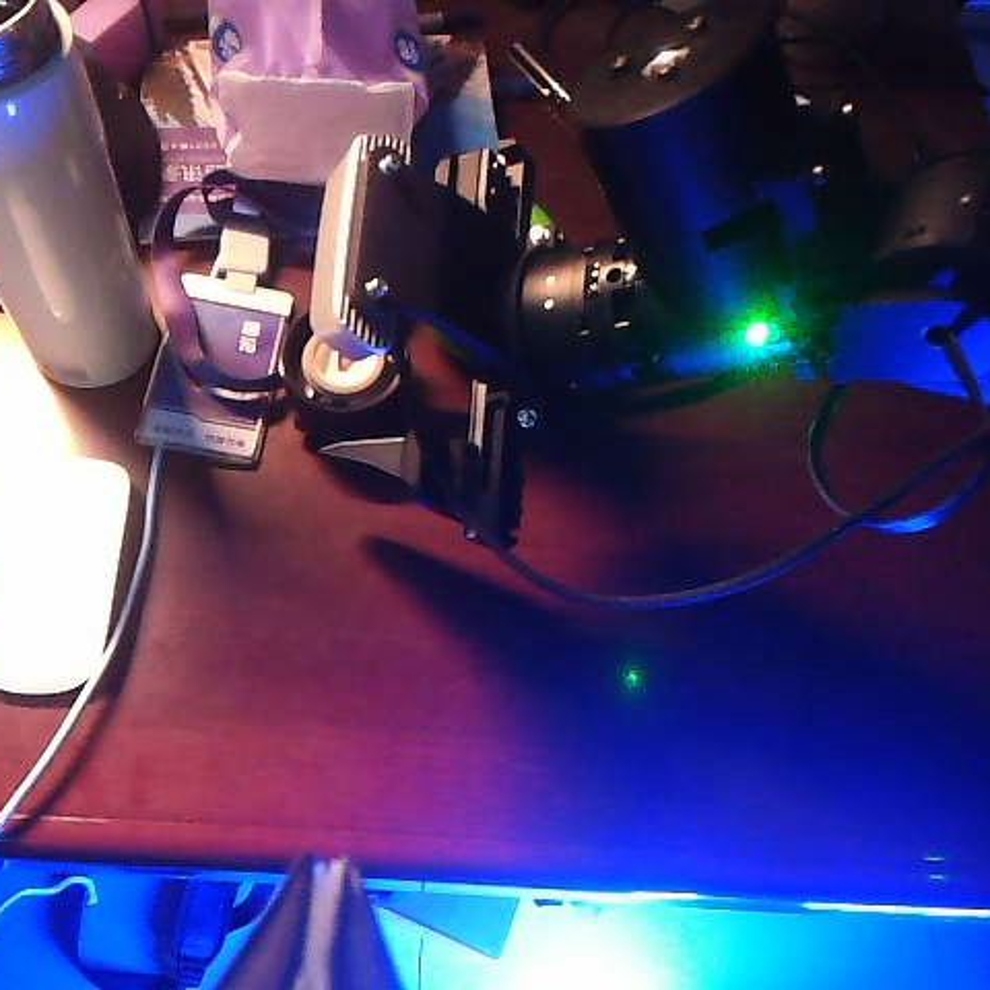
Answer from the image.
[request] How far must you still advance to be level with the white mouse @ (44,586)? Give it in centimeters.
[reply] 27.9
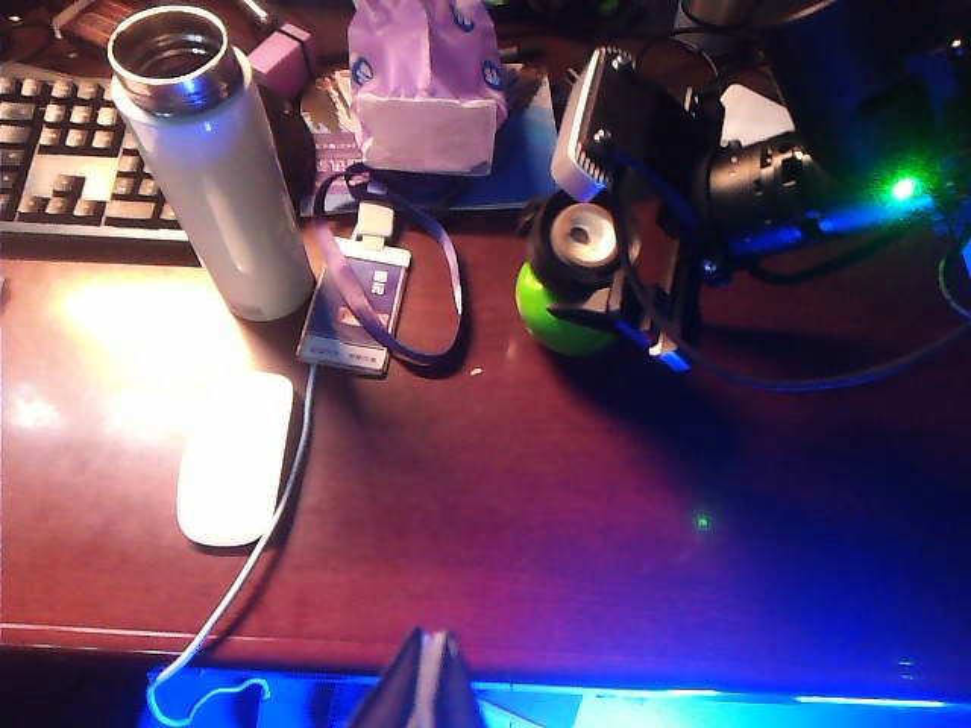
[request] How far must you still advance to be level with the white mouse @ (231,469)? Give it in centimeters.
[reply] 27.1
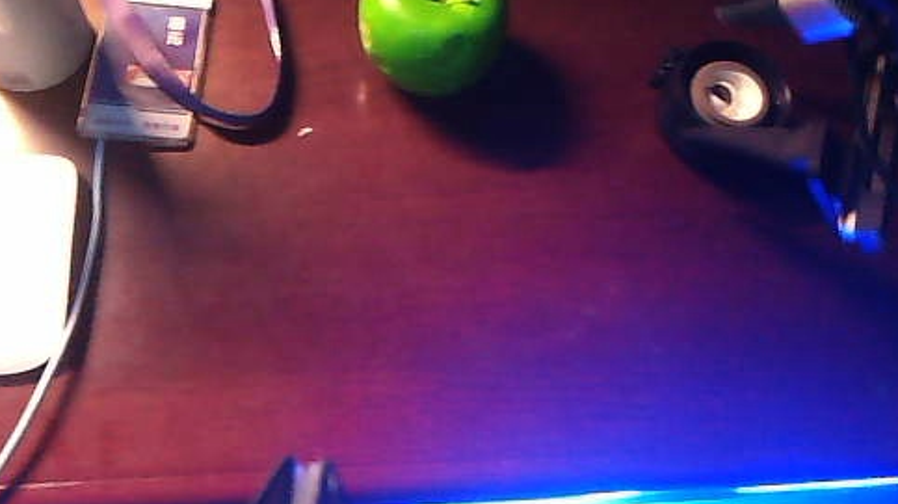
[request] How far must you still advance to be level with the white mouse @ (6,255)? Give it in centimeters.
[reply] 27.1
